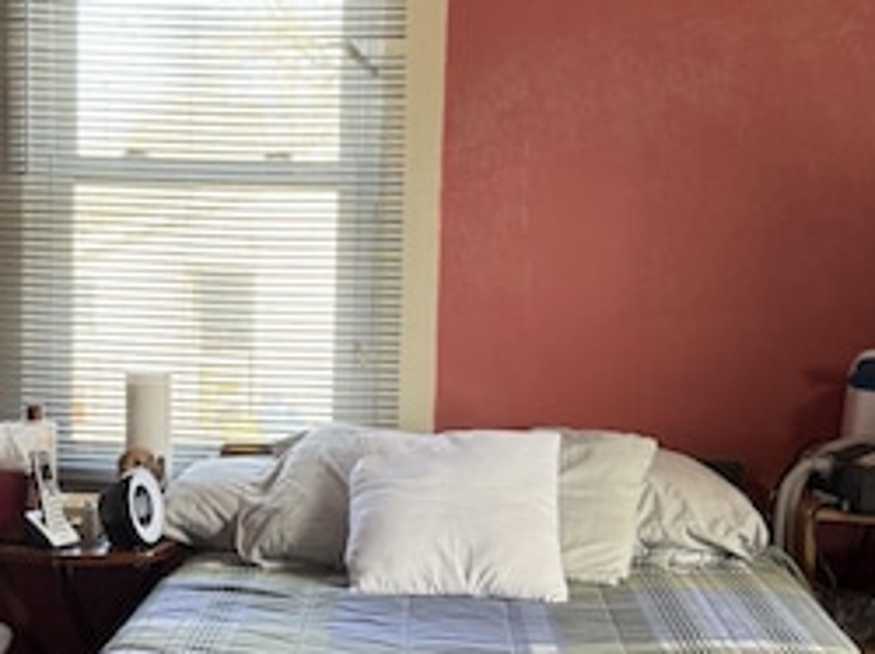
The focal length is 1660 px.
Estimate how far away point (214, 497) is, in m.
3.31
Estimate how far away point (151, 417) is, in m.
3.49
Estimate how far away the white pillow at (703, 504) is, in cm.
326.6
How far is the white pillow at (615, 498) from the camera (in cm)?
320.3
